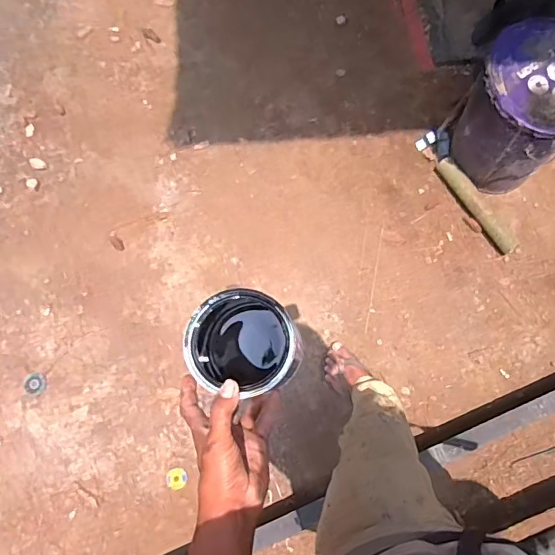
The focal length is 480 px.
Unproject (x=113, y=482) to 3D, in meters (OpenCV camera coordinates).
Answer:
(-0.428, 0.559, 1.358)

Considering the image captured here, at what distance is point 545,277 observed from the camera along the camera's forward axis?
128.5 centimetres

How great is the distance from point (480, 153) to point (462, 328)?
1.628 ft

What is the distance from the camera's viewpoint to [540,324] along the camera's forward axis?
1244 mm

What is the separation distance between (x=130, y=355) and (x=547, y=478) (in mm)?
1215

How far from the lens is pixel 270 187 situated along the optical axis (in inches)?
58.89

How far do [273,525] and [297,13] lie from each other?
1599 mm

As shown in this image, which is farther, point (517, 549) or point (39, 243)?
point (39, 243)

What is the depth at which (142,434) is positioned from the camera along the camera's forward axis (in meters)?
1.378

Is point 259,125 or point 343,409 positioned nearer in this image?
point 343,409

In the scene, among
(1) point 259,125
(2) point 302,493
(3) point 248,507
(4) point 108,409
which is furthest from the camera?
(1) point 259,125

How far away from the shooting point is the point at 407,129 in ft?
4.854

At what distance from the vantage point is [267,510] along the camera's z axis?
1.242 meters

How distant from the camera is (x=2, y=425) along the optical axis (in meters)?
1.468

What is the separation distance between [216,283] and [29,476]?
2.324 feet

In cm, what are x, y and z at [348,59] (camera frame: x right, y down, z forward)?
(24.8, -71.1, 159.6)

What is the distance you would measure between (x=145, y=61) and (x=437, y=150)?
0.988 metres

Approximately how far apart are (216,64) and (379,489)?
1472 millimetres

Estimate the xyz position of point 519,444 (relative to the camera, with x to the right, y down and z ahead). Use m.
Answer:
(0.657, 0.456, 1.165)

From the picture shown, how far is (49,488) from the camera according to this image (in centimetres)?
138.1

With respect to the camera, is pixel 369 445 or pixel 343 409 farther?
pixel 343 409

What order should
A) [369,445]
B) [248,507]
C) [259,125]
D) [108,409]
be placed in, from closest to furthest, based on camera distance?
[248,507] → [369,445] → [108,409] → [259,125]

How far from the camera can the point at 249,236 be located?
146.4cm
